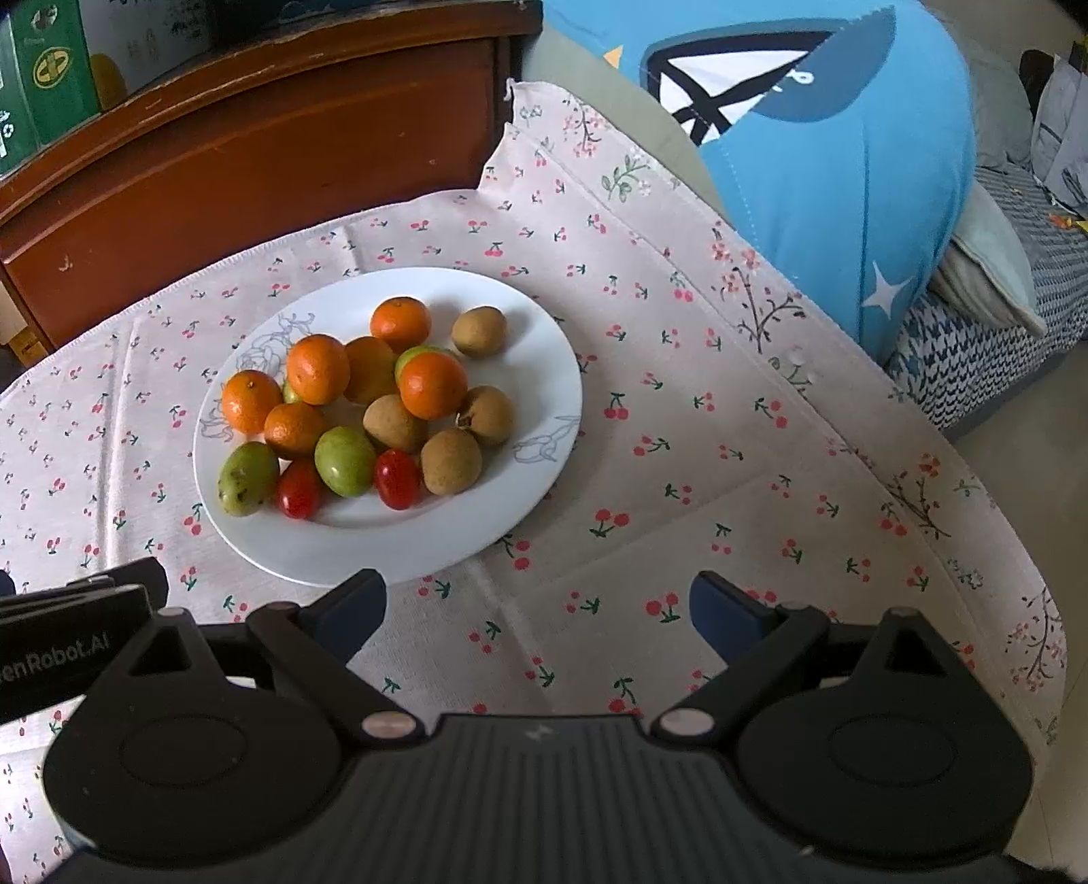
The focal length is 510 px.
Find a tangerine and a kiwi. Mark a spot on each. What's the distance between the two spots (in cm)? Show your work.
Tangerine: pixel (432, 381), depth ~ 21.0 cm
Kiwi: pixel (451, 458), depth ~ 21.0 cm
Difference across the image ~ 3.3 cm
Depth difference = 21.0 - 21.0 = 0.0 cm
Straight-line distance = sqrt(difference across the image**2 + depth difference**2) = sqrt(3.3**2 + 0.0**2) = 3.3 cm
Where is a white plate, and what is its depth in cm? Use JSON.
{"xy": [349, 535], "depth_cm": 20.9}
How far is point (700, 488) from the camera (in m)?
0.229
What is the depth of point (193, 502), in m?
0.224
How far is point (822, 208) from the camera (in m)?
0.158
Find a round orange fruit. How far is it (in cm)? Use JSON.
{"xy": [319, 369], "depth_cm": 21.2}
